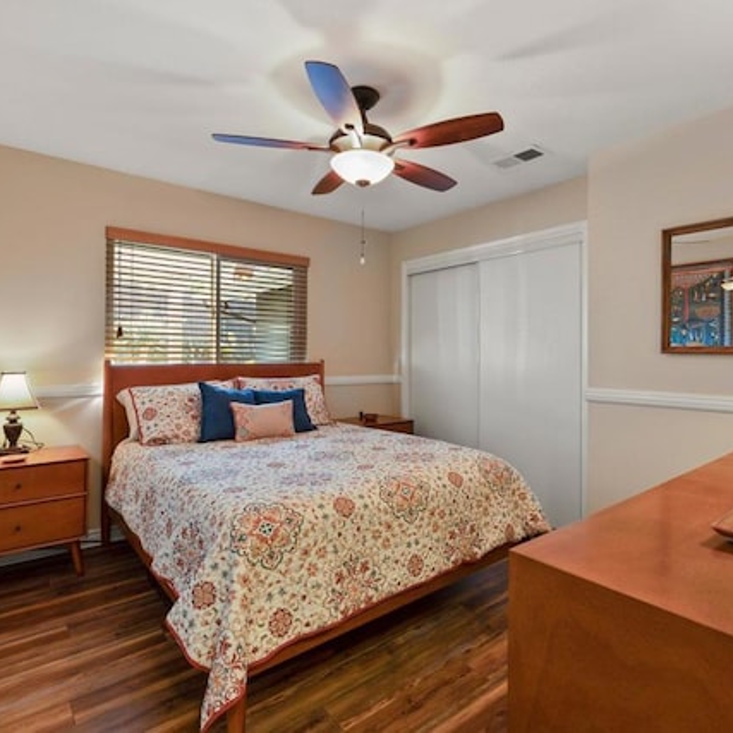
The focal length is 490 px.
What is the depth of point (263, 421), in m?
3.102
